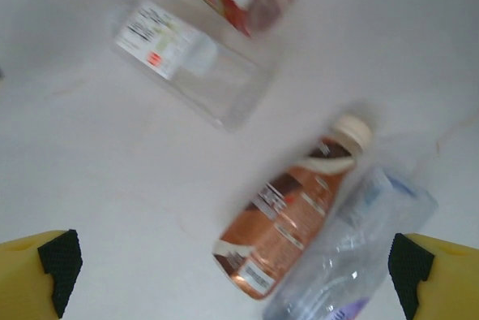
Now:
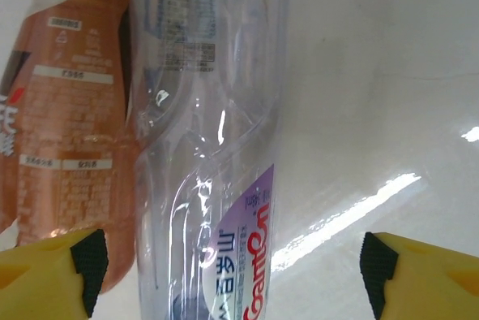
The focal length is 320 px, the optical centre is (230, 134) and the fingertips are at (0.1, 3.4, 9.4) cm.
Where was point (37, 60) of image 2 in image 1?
[304, 190]
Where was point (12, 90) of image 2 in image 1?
[287, 195]
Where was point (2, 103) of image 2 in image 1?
[278, 196]
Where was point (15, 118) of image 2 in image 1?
[283, 208]
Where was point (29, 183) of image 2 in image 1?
[273, 237]
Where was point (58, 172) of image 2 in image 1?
[287, 240]
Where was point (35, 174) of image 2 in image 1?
[279, 235]
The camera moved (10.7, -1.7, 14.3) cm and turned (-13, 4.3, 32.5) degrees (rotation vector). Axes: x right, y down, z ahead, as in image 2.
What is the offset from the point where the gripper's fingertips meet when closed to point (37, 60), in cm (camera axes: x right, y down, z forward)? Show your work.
In image 1: (304, 190)
Lens distortion: small
Corrected for the turn = (304, 190) rotated by (13, -4.3, -32.5) degrees = (278, 79)
Shift in x = 278 − 37 = 241 px
Pixels from centre = 278 − 230 = 48 px
Depth = (focal length × move right − pixels from centre × move ahead) ÷ shift = (320 × 10.7 − 48 × 14.3) ÷ 241 = (3424 − 686.4) ÷ 241 = 2737.6 ÷ 241 = 11.4 cm
Right of the camera = (x − centre x) × depth ÷ focal length = (37 − 230) × 11.4 ÷ 320 = -6.9 cm
Down from the camera = (y − centre y) × depth ÷ focal length = (60 − 134) × 11.4 ÷ 320 = -2.6 cm
From the fingertips = (right, down, depth) − fingertips = (-6.9, -2.6, 11.4) − (0.1, 3.4, 9.4) = (-7.0, -6.0, 2.0) cm
Would the fingertips close on that exact spot? no
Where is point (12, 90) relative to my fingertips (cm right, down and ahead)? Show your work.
In image 1: (287, 195)
Lens distortion: small
Corrected for the turn = (287, 195) rotated by (13, -4.3, -32.5) degrees = (267, 92)
Shift in x = 267 − 12 = 255 px
Pixels from centre = 267 − 230 = 37 px
Depth = (focal length × move right − pixels from centre × move ahead) ÷ shift = (320 × 10.7 − 37 × 14.3) ÷ 255 = (3424 − 529.1) ÷ 255 = 2894.9 ÷ 255 = 11.4 cm
Right of the camera = (x − centre x) × depth ÷ focal length = (12 − 230) × 11.4 ÷ 320 = -7.8 cm
Down from the camera = (y − centre y) × depth ÷ focal length = (90 − 134) × 11.4 ÷ 320 = -1.6 cm
From the fingertips = (right, down, depth) − fingertips = (-7.8, -1.6, 11.4) − (0.1, 3.4, 9.4) = (-7.9, -5.0, 2.0) cm
Would the fingertips close on that exact spot? no
